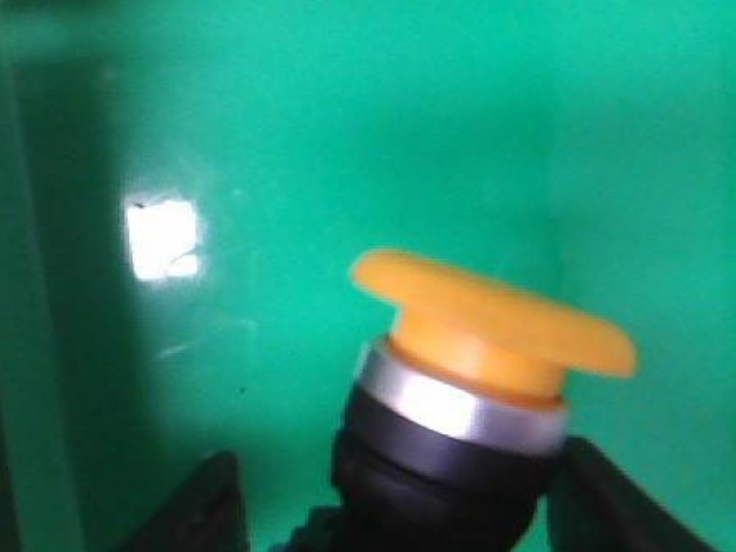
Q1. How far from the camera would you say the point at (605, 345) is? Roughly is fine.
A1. About 10 centimeters

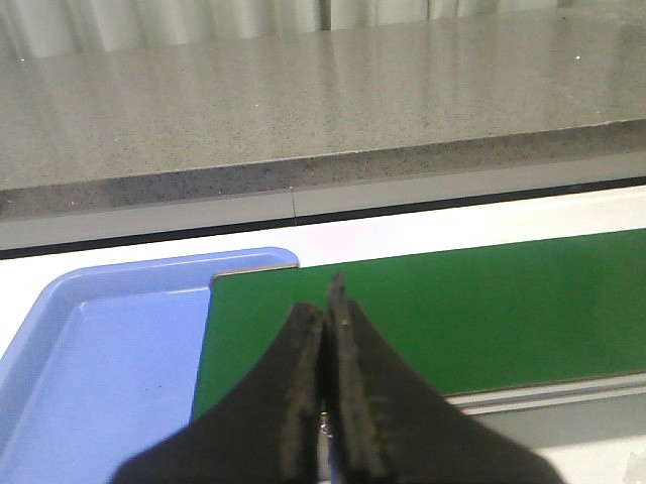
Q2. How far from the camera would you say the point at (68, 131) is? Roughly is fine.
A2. About 67 centimeters

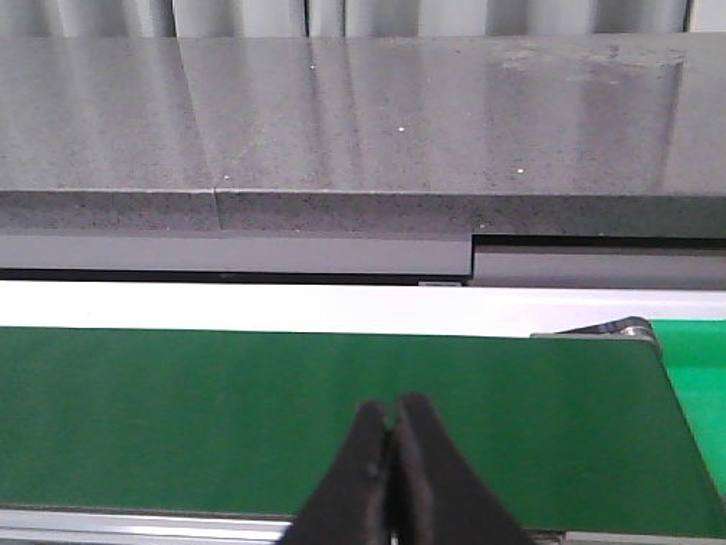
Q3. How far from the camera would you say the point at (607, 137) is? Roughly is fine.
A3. About 66 centimeters

